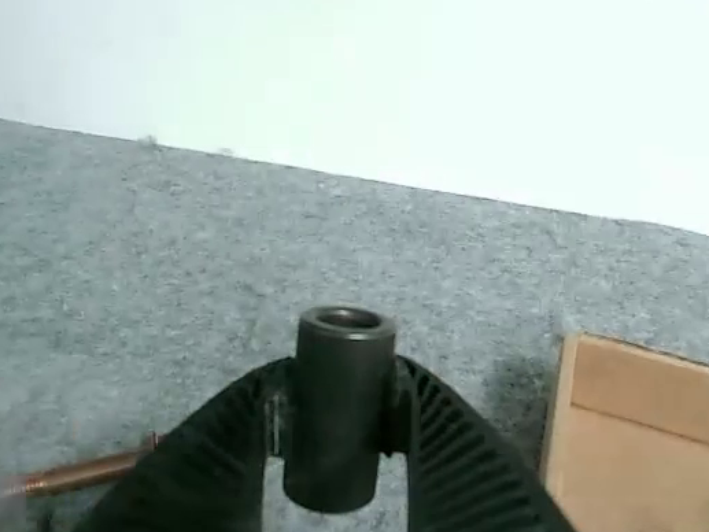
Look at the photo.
- Give the 3D distance separating the upright black sleeve located at column 344, row 407 and the surface at column 205, row 254. I need it in inches. Leave out the unit.
= 11.0
- Give the 3D distance separating the surface at column 598, row 111 and the surface at column 601, row 311. I need it in inches. Leave out the unit.
= 6.0
- Give the 3D distance separating the surface at column 306, row 365 and the surface at column 579, row 518. I need it in inches. Leave out the unit.
= 7.1
- Give the 3D distance separating the surface at column 37, row 416 and the surface at column 589, row 353. I need it in inches. Leave out the unit.
= 9.5
- Does the surface at column 205, row 254 lie beyond 20 inches of the camera? Write 1 for yes and 0 for no.
= 0
- Which is closer to the camera if you compare the surface at column 601, row 311 and the surface at column 579, row 518?
= surface at column 579, row 518
- I'm trying to figure out how much farther back the surface at column 589, row 353 is than the upright black sleeve located at column 344, row 407. Any idea? I need it in inches. Leave out the unit.
= 6.3
